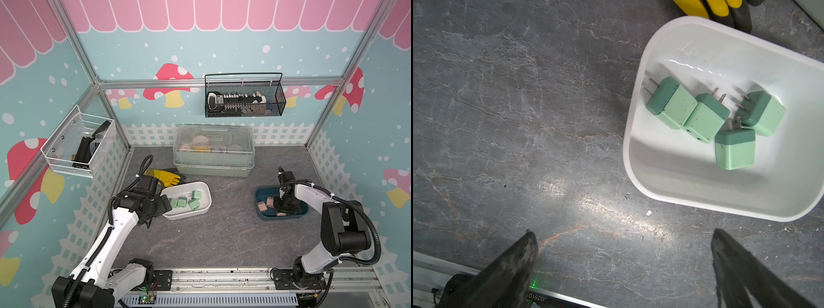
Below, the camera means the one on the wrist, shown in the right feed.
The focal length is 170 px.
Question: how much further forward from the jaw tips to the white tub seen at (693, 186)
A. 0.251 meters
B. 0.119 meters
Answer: B

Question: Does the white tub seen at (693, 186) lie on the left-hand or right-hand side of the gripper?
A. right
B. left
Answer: A

